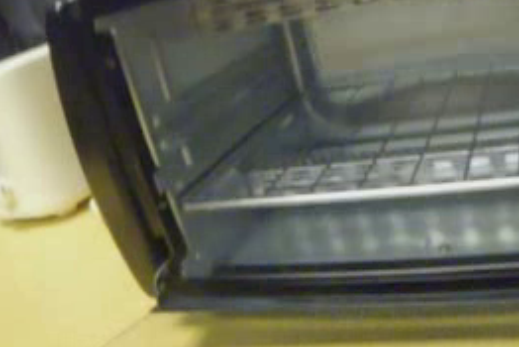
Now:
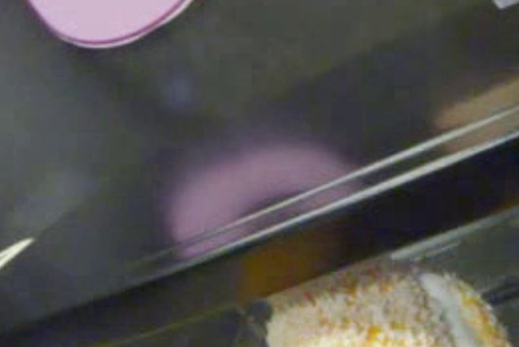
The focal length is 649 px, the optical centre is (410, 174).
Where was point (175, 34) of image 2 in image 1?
out of view
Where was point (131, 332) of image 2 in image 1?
out of view
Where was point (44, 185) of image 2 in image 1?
out of view
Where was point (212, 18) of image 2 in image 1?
out of view
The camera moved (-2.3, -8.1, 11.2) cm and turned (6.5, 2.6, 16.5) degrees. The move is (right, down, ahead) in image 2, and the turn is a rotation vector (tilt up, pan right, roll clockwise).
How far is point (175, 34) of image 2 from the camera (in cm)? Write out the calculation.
In image 1: out of view, so can't triangulate
Depth ≈ 60.9 cm
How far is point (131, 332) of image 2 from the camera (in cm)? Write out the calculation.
In image 1: out of view, so can't triangulate
Depth ≈ 12.6 cm
